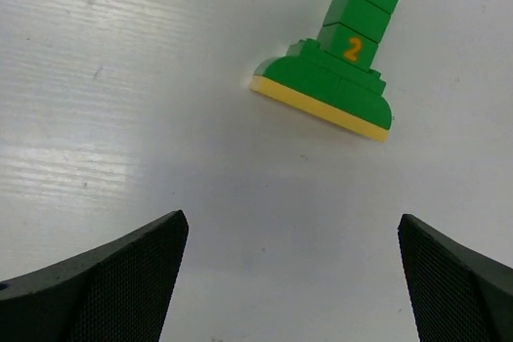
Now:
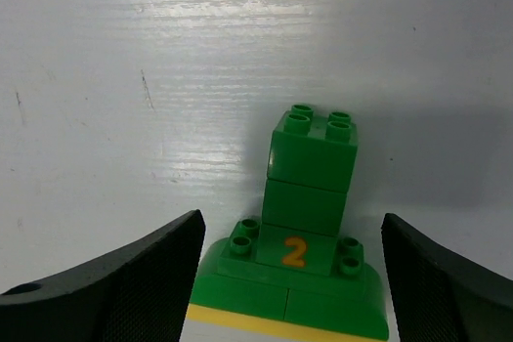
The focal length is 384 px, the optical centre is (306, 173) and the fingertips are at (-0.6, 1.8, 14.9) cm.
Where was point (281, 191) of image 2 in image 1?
[356, 3]
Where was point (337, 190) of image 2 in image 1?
[387, 11]
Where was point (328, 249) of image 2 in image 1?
[371, 52]
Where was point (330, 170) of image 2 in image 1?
out of view
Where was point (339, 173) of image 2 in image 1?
out of view
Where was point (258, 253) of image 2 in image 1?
[329, 45]
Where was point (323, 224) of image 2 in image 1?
[374, 33]
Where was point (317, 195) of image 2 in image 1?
[375, 11]
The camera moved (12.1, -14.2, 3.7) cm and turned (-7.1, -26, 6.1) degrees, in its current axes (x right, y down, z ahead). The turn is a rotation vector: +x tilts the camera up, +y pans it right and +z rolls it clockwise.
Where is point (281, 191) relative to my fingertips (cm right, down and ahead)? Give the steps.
In image 1: (356, 3)
Lens distortion: small
Without the rotation = (356, 3) rotated by (7.1, 26, -6.1) degrees = (543, -113)
Parallax in y = -113 - 191 = -304 px
Pixels from centre = -113 - 173 = -286 px
Depth = (focal length * move down - pixels from centre * move ahead) / parallax = (384 * (-14.2) - (-286) * 3.7) / (-304) = (-5452.8 - (-1058.2)) / (-304) = -4394.6 / (-304) = 14.5 cm
Right of the camera = (x - centre x) * depth / focal length = (281 - 306) * 14.5 / 384 = -0.9 cm
Down from the camera = (y - centre y) * depth / focal length = (191 - 173) * 14.5 / 384 = 0.7 cm
Offset = (right, down, depth) - fingertips = (-0.9, 0.7, 14.5) - (-0.6, 1.8, 14.9) = (-0.3, -1.1, -0.4) cm
Would the fingertips close on that exact spot? maybe
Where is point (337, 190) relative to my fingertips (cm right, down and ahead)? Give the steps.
In image 1: (387, 11)
Lens distortion: small
Without the rotation = (387, 11) rotated by (7.1, 26, -6.1) degrees = (592, -118)
Parallax in y = -118 - 190 = -308 px
Pixels from centre = -118 - 173 = -291 px
Depth = (focal length * move down - pixels from centre * move ahead) / parallax = (384 * (-14.2) - (-291) * 3.7) / (-308) = (-5452.8 - (-1076.7)) / (-308) = -4376.1 / (-308) = 14.2 cm
Right of the camera = (x - centre x) * depth / focal length = (337 - 306) * 14.2 / 384 = 1.1 cm
Down from the camera = (y - centre y) * depth / focal length = (190 - 173) * 14.2 / 384 = 0.6 cm
Offset = (right, down, depth) - fingertips = (1.1, 0.6, 14.2) - (-0.6, 1.8, 14.9) = (1.7, -1.2, -0.7) cm
Would the fingertips close on that exact spot? maybe
